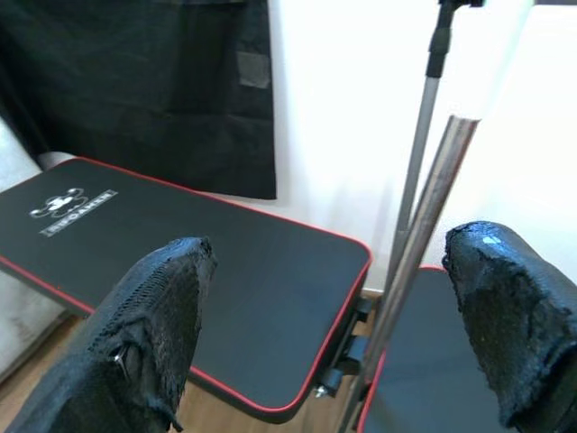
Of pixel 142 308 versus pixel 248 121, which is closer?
pixel 142 308

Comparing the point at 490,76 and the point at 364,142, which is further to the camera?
the point at 364,142

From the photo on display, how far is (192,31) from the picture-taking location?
0.646 meters

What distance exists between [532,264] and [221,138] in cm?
73.7

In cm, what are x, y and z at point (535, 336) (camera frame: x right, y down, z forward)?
(4.5, 2.2, 6.6)

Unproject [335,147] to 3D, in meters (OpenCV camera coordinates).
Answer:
(0.100, -0.144, 0.781)

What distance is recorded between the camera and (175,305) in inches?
3.03

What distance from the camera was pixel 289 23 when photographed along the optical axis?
0.650 meters

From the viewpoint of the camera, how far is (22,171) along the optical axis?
0.890m

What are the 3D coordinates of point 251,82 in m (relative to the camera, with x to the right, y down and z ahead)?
(-0.073, -0.250, 0.686)

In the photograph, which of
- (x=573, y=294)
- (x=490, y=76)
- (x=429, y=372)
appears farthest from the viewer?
(x=429, y=372)

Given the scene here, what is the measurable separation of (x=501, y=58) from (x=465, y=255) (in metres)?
0.167

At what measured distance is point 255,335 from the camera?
17.14 inches

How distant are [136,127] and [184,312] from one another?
0.818 m

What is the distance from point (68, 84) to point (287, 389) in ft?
2.660

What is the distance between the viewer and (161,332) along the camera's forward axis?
7.1 cm

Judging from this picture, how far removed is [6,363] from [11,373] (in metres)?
0.040

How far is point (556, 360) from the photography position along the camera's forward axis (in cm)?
6.2

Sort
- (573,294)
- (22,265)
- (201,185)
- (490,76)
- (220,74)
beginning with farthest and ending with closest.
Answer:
(201,185)
(220,74)
(22,265)
(490,76)
(573,294)

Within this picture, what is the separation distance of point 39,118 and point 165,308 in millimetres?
1051

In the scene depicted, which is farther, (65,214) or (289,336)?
(65,214)

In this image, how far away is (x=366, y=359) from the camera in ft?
1.230

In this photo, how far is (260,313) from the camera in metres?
0.460
